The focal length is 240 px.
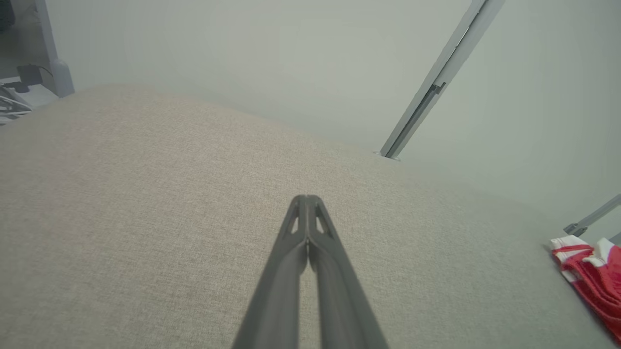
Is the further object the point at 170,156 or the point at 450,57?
the point at 450,57

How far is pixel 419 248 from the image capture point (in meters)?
0.30

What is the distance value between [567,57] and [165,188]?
101.3 cm

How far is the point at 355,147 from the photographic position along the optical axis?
0.48 m

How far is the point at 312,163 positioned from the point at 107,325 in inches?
11.45

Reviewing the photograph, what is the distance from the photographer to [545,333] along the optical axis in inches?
11.17

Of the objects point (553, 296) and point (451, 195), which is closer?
point (553, 296)

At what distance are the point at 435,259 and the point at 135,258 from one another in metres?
0.33

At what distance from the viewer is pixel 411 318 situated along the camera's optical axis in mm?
234

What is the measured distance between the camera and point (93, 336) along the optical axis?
146 millimetres

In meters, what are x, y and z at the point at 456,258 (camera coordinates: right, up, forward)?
(0.198, -0.100, 0.318)

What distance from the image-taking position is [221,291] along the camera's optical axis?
0.19 metres

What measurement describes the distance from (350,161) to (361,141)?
39.2 centimetres

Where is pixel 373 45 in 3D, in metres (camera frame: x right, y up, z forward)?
(0.161, 0.364, 0.610)

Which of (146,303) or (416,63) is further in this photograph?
(416,63)

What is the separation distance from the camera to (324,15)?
1.856 feet

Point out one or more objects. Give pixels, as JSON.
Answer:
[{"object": "garment", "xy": [589, 276]}]

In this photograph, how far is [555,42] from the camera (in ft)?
1.96
